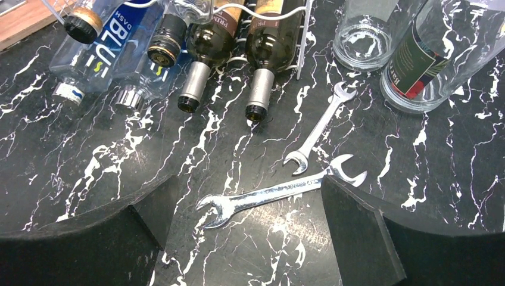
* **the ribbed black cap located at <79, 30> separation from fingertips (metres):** 0.245
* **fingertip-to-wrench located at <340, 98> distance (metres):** 0.290
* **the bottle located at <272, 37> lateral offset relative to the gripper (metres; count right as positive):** 0.032
